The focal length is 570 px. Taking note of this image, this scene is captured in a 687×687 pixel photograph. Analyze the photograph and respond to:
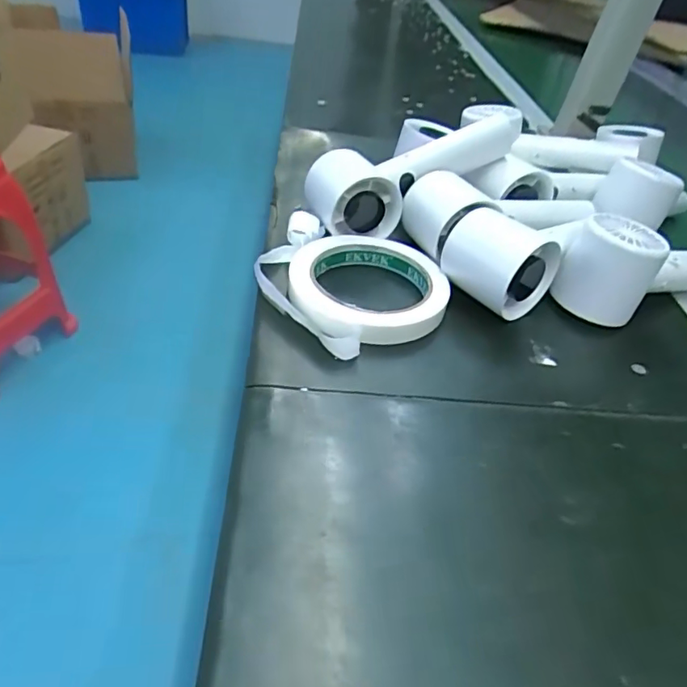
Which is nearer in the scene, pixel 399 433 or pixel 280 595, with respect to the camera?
pixel 280 595

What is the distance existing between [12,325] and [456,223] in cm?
116.5

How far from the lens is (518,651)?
0.708 feet

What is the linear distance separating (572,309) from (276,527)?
0.250 m

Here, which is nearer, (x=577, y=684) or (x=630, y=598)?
(x=577, y=684)

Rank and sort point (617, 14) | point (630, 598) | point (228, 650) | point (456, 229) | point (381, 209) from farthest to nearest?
point (617, 14) > point (381, 209) > point (456, 229) > point (630, 598) > point (228, 650)

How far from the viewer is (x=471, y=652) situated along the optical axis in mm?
214

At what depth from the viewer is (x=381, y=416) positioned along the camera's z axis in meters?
0.300

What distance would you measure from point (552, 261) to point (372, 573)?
0.236 meters

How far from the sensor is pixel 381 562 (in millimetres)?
237

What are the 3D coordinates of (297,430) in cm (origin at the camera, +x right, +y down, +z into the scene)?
(-2.3, 4.4, 28.7)

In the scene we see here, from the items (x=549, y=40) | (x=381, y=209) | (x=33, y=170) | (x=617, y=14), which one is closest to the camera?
(x=381, y=209)

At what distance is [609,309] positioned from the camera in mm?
376

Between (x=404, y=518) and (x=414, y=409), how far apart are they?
69mm

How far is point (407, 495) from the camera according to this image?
263mm

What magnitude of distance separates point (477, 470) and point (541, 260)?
0.154 meters

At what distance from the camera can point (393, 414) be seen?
301 mm

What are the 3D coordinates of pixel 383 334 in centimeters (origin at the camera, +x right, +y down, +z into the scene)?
(2.4, -0.6, 34.0)

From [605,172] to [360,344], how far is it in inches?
11.49

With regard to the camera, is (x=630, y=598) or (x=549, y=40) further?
(x=549, y=40)

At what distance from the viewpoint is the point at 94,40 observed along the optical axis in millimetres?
1578

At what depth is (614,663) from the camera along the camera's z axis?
217 millimetres

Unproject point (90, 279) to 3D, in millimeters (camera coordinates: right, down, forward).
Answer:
(-786, -199, 1761)
